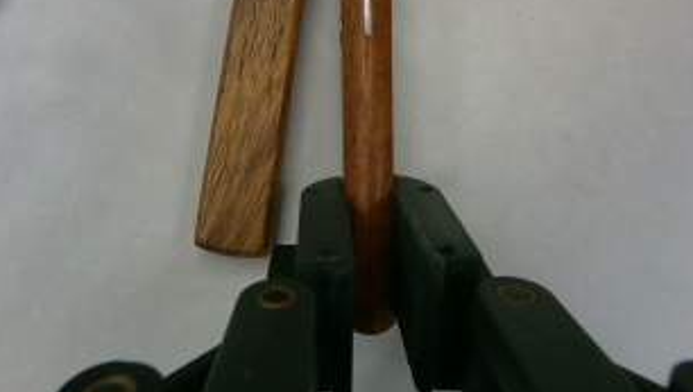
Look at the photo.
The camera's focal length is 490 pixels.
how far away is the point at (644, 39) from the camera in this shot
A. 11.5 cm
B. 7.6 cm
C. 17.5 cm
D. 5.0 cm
A
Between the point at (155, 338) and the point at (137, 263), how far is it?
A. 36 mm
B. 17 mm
B
